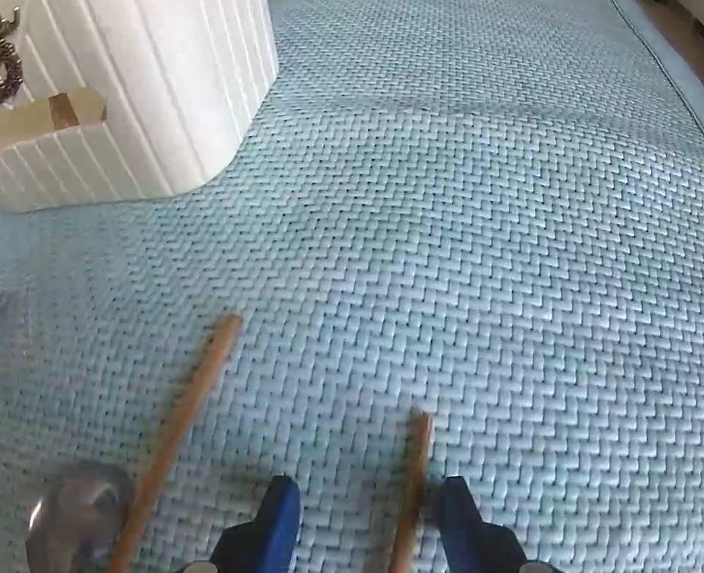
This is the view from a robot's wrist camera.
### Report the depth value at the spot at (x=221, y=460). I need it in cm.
Estimated at 12.4 centimetres.

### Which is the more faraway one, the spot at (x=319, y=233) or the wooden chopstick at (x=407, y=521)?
The spot at (x=319, y=233) is further away.

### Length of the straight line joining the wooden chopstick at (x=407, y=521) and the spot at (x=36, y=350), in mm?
They're about 157 millimetres apart.

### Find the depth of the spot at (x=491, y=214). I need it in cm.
Close to 17.2 centimetres.

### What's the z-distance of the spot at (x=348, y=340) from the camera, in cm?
Roughly 14.3 centimetres.

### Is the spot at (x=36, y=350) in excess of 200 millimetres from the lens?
no

